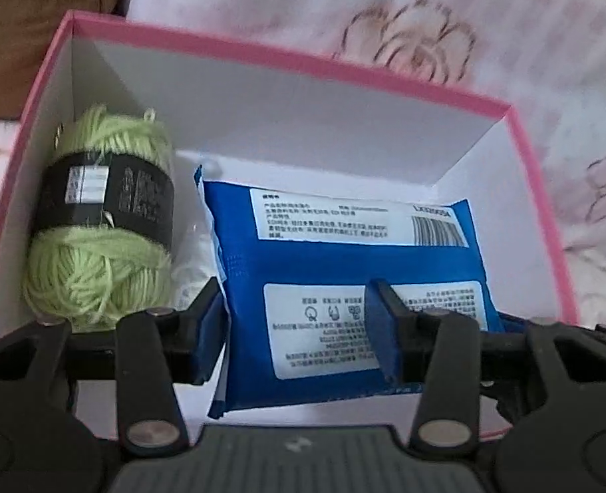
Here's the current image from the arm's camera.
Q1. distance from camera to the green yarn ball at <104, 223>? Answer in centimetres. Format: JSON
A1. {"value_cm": 21.5}

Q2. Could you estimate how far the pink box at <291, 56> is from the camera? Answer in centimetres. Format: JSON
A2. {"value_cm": 25.6}

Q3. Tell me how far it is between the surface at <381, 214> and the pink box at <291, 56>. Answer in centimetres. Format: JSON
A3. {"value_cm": 13.0}

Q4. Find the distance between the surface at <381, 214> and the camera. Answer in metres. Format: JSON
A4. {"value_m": 0.170}

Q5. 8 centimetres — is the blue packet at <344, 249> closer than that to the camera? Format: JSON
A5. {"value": false}

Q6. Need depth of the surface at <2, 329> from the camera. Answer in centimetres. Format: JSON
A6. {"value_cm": 17.9}

